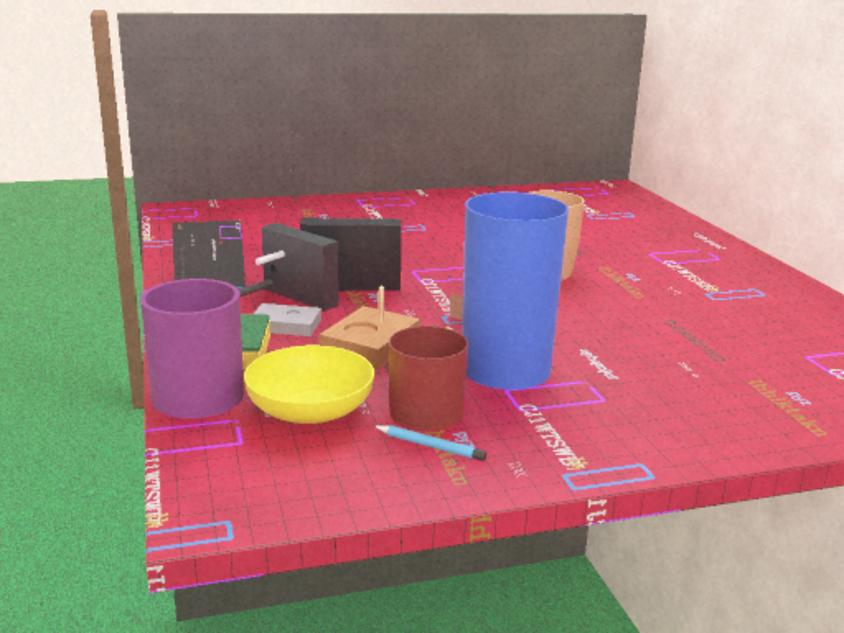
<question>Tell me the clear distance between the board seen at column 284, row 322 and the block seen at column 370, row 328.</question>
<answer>About 3.6 cm.</answer>
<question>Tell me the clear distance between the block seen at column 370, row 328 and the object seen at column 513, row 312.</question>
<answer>About 6.9 cm.</answer>
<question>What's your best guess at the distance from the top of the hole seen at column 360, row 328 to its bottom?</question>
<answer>About 0.5 cm.</answer>
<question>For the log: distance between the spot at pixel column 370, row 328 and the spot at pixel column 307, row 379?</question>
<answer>About 12.8 cm.</answer>
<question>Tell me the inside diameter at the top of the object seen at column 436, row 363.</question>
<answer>About 7.3 cm.</answer>
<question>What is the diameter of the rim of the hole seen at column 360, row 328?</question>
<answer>About 3.8 cm.</answer>
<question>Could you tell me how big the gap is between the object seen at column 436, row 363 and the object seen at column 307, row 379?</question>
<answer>About 1.4 cm.</answer>
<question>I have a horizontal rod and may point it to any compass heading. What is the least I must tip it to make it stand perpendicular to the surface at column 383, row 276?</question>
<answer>About 0 deg.</answer>
